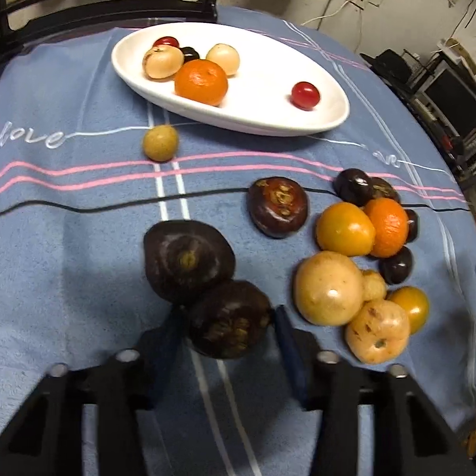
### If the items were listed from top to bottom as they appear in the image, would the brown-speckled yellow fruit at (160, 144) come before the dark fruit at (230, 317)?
Yes

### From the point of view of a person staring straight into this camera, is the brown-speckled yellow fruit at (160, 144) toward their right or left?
Right

